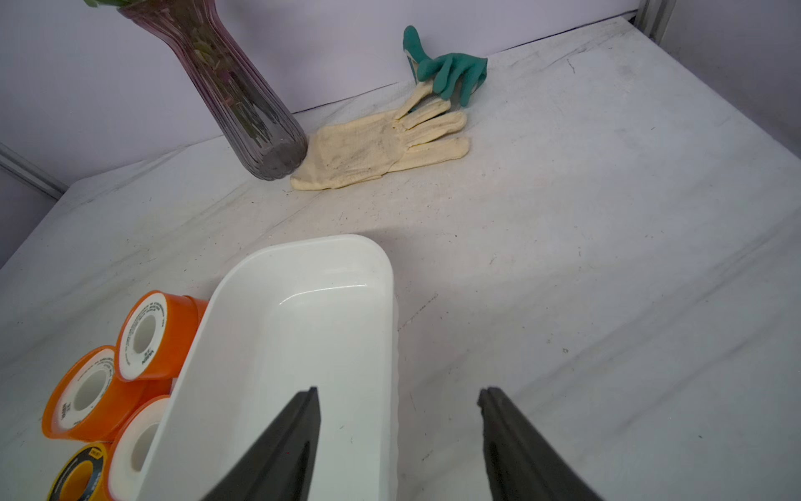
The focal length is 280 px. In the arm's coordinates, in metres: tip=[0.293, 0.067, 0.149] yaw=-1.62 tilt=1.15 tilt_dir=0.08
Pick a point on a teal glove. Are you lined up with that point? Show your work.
Teal glove: at (454, 65)
Spot straight below the gripper: (448, 447)
Gap right in the picture ≈ 0.059 m
Gap up in the picture ≈ 0.395 m
Picture right, in the arm's axes = (cos(yaw), sin(yaw)) = (cos(-1.62), sin(-1.62)) = (-0.049, -0.999)
Picture up, in the arm's axes = (-sin(yaw), cos(yaw)) = (0.999, -0.049)
Move = gap right * picture right + gap up * picture up = 0.059 * (-0.049, -0.999) + 0.395 * (0.999, -0.049) = (0.392, -0.078) m
Target = tip + move = (0.293, 0.067) + (0.392, -0.078) = (0.685, -0.011) m
Length of the move = sqrt(0.392^2 + (-0.078)^2) = 0.400 m
Lined up (within 0.02 m)? 0.400 >= 0.02, so no
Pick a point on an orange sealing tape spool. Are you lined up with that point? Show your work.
Orange sealing tape spool: at (93, 401)
Spot straight below the gripper: (448, 447)
Gap right in the picture ≈ -0.307 m
Gap up in the picture ≈ 0.031 m
Picture right, in the arm's axes = (cos(yaw), sin(yaw)) = (cos(-1.62), sin(-1.62)) = (-0.049, -0.999)
Picture up, in the arm's axes = (-sin(yaw), cos(yaw)) = (0.999, -0.049)
Move = gap right * picture right + gap up * picture up = -0.307 * (-0.049, -0.999) + 0.031 * (0.999, -0.049) = (0.046, 0.305) m
Target = tip + move = (0.293, 0.067) + (0.046, 0.305) = (0.339, 0.372) m
Length of the move = sqrt(0.046^2 + 0.305^2) = 0.308 m
Lined up (within 0.02 m)? 0.308 >= 0.02, so no
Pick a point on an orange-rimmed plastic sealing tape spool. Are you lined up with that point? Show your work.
Orange-rimmed plastic sealing tape spool: at (159, 327)
Spot straight below the gripper: (448, 447)
Gap right in the picture ≈ -0.228 m
Gap up in the picture ≈ 0.075 m
Picture right, in the arm's axes = (cos(yaw), sin(yaw)) = (cos(-1.62), sin(-1.62)) = (-0.049, -0.999)
Picture up, in the arm's axes = (-sin(yaw), cos(yaw)) = (0.999, -0.049)
Move = gap right * picture right + gap up * picture up = -0.228 * (-0.049, -0.999) + 0.075 * (0.999, -0.049) = (0.086, 0.224) m
Target = tip + move = (0.293, 0.067) + (0.086, 0.224) = (0.379, 0.291) m
Length of the move = sqrt(0.086^2 + 0.224^2) = 0.240 m
Lined up (within 0.02 m)? 0.240 >= 0.02, so no
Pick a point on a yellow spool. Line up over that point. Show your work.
Yellow spool: at (79, 484)
Spot straight below the gripper: (448, 447)
Gap right in the picture ≈ -0.317 m
Gap up in the picture ≈ -0.024 m
Picture right, in the arm's axes = (cos(yaw), sin(yaw)) = (cos(-1.62), sin(-1.62)) = (-0.049, -0.999)
Picture up, in the arm's axes = (-sin(yaw), cos(yaw)) = (0.999, -0.049)
Move = gap right * picture right + gap up * picture up = -0.317 * (-0.049, -0.999) + (-0.024) * (0.999, -0.049) = (-0.008, 0.318) m
Target = tip + move = (0.293, 0.067) + (-0.008, 0.318) = (0.285, 0.385) m
Length of the move = sqrt((-0.008)^2 + 0.318^2) = 0.318 m
Lined up already (within 0.02 m)? 0.318 >= 0.02, so no
